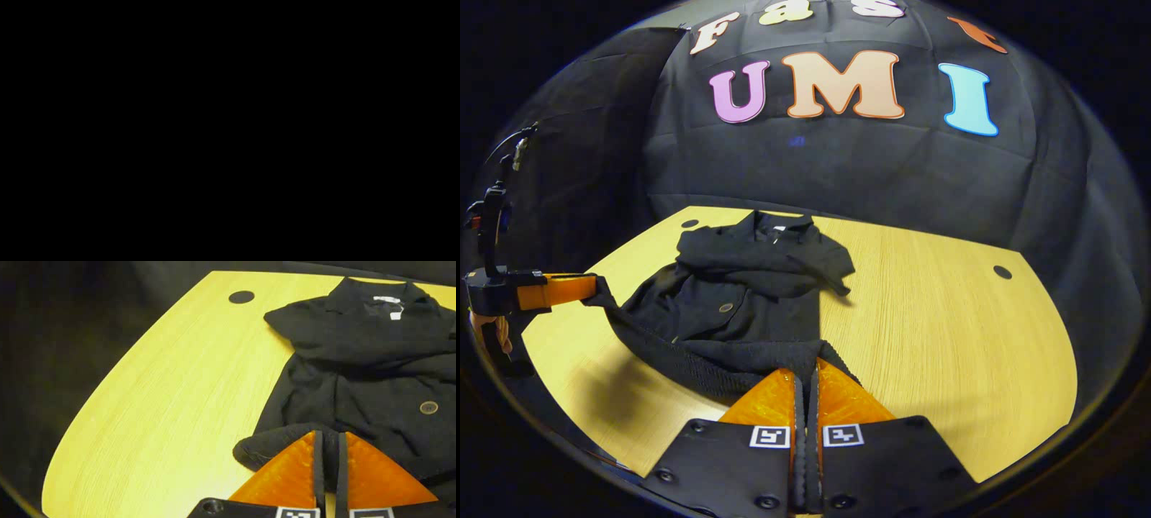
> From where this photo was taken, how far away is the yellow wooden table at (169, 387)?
0.33 m
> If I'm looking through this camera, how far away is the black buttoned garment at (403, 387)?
0.23 m
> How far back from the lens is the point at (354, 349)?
0.24 m
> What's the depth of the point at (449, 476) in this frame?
0.15 m
